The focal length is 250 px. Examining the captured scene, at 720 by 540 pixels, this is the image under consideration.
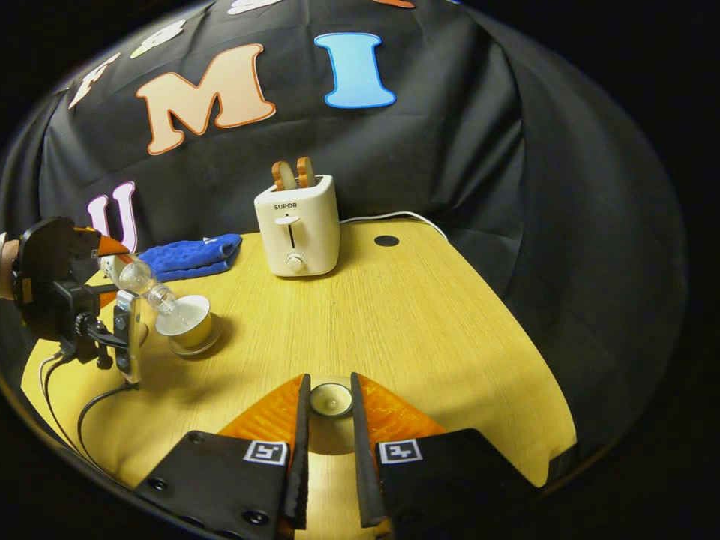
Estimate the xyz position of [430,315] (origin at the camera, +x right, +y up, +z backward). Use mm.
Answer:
(98, -69, -313)

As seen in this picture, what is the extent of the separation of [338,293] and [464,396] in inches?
9.81

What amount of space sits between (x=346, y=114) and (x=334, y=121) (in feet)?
0.121

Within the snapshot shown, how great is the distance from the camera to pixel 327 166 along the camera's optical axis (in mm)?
534

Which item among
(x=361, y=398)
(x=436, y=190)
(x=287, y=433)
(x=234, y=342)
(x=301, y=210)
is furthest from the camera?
(x=436, y=190)

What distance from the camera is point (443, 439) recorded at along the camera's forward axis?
65mm

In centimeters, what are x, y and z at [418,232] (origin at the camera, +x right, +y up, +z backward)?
(14.5, 10.4, -56.8)

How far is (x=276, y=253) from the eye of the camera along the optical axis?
38.9 cm

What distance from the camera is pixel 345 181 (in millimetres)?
552

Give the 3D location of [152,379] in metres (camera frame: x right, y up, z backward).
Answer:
(-0.278, -0.170, -0.201)

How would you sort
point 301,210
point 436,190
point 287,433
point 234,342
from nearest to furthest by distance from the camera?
point 287,433 → point 234,342 → point 301,210 → point 436,190

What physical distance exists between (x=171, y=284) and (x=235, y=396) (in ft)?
1.273

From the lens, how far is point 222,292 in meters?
0.390

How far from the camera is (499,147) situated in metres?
0.476

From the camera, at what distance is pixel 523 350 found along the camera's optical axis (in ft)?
0.778

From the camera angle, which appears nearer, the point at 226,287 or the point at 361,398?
the point at 361,398

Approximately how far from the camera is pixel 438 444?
0.207 feet

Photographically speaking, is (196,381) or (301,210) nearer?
(196,381)

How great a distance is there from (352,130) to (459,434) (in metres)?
0.616

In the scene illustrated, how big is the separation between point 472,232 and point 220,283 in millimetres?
647

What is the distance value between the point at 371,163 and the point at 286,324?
0.452 meters

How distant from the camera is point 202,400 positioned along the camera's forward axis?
0.625 feet

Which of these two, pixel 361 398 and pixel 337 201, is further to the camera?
pixel 337 201
